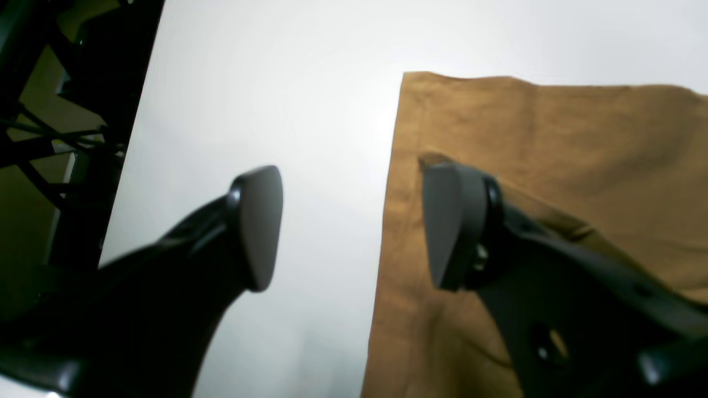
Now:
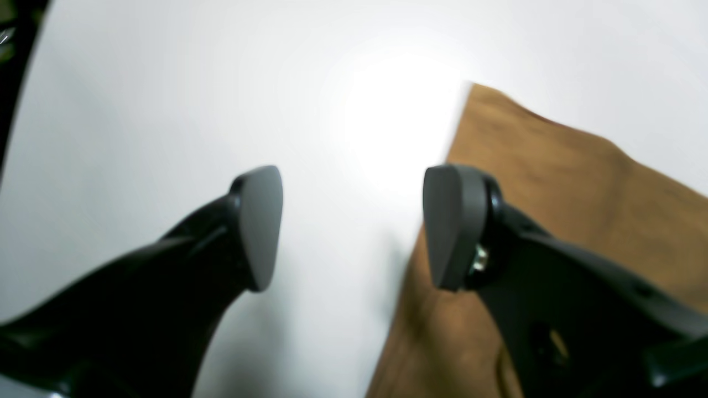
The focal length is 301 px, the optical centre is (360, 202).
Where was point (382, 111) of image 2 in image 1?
[347, 108]
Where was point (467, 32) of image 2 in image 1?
[394, 43]
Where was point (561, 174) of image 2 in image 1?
[482, 110]
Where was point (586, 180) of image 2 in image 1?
[502, 109]
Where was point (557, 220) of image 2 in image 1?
[488, 143]
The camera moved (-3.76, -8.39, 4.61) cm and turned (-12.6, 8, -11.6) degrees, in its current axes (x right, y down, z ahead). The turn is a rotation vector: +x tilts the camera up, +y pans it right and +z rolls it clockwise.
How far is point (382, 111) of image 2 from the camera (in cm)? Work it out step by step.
In image 1: (347, 108)
Lens distortion: small
With the camera's turn undone = (347, 108) rotated by (12.6, -8, 11.6) degrees = (330, 22)
Shift in y = 22 − 111 = -89 px
Pixels from centre = 22 − 202 = -180 px
Depth = (focal length × move down − pixels from centre × move ahead) ÷ shift = (301 × (-8.39) − (-180) × 4.61) ÷ (-89) = (-2525.39 − (-829.8)) ÷ (-89) = -1695.59 ÷ (-89) = 19.1 cm
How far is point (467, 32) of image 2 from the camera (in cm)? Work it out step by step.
In image 1: (394, 43)
Lens distortion: small
With the camera's turn undone = (394, 43) rotated by (12.6, -8, 11.6) degrees = (397, -43)
Shift in y = -43 − 32 = -75 px
Pixels from centre = -43 − 202 = -245 px
Depth = (focal length × move down − pixels from centre × move ahead) ÷ shift = (301 × (-8.39) − (-245) × 4.61) ÷ (-75) = (-2525.39 − (-1129.45)) ÷ (-75) = -1395.94 ÷ (-75) = 18.6 cm
